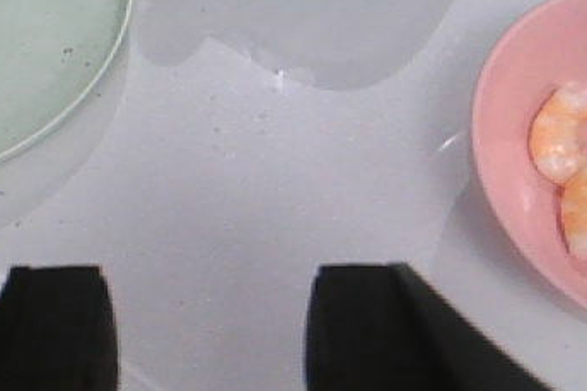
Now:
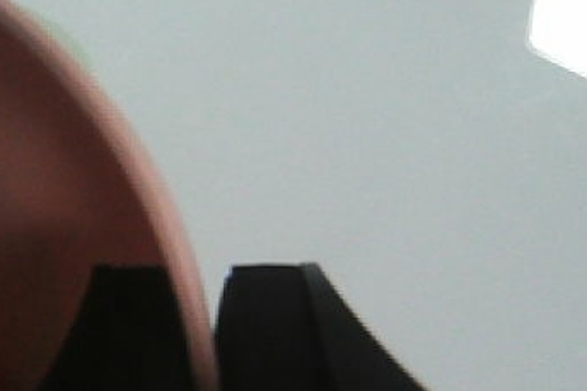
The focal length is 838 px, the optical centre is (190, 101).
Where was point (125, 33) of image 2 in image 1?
out of view
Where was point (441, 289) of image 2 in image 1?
out of view
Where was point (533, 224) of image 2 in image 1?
out of view
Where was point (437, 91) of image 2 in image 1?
out of view
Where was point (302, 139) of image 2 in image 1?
out of view
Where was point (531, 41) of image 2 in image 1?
out of view
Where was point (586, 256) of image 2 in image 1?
out of view
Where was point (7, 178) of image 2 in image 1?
out of view
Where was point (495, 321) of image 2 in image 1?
out of view
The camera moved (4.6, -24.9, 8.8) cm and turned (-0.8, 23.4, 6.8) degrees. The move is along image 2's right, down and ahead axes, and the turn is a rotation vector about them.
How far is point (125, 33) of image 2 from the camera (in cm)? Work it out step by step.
Same point in image 1: out of view, so can't triangulate
Depth by eye ~ 45.3 cm
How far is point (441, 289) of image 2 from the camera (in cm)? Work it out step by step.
Same point in image 1: out of view, so can't triangulate
Depth by eye ~ 43.9 cm
